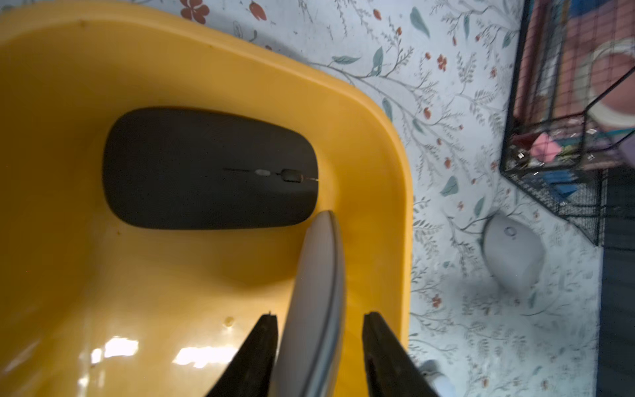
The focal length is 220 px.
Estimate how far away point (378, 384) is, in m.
0.077
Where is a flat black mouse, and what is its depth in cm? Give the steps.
Pixel: (206, 168)
Edge pixels: (208, 229), (212, 111)
Apparent size = √((212 - 208)² + (229 - 111)²) = 118 px
Actual size ≈ 5.6 cm
Distance = focal length × actual size / apparent size = 220 × 5.6 / 118 = 10.4 cm
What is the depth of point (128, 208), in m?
0.102
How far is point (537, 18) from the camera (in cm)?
31.4
